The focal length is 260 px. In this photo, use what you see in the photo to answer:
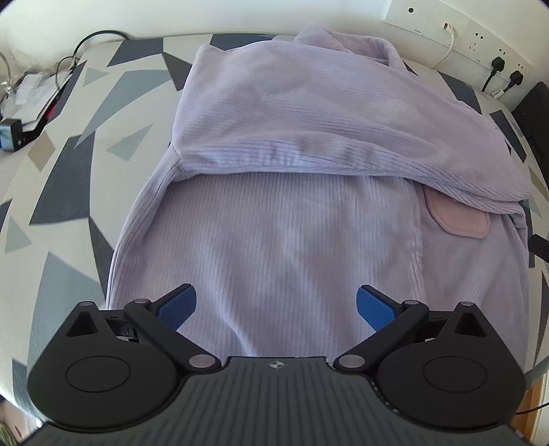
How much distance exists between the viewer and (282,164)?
0.677 feet

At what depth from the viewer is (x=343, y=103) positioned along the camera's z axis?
0.23 metres

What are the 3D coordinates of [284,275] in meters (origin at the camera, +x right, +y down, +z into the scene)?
(0.007, 0.037, 0.189)

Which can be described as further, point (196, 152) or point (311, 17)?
point (311, 17)

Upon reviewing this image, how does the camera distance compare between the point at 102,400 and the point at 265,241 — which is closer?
the point at 102,400

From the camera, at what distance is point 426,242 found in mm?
217

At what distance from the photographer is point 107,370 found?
0.156ft

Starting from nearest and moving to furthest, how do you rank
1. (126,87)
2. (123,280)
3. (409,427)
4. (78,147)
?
(409,427)
(123,280)
(78,147)
(126,87)

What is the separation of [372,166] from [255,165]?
0.10 meters

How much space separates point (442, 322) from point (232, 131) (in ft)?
0.68

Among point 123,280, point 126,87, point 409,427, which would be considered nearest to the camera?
point 409,427

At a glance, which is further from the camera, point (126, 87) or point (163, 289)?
point (126, 87)

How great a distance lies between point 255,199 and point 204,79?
148mm

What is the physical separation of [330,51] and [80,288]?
0.37m

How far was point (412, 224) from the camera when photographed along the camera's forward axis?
20.7cm

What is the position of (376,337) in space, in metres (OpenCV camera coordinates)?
(0.031, 0.035, 0.071)

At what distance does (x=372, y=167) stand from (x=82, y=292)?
11.33 inches

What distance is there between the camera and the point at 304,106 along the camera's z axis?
225mm

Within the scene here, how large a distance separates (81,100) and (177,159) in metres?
0.28

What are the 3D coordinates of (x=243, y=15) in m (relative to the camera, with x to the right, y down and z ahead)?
(-0.055, -0.361, 0.327)

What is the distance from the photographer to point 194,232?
8.05 inches

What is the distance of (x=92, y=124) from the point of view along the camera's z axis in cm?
26.1

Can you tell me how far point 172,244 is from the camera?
20.0 cm
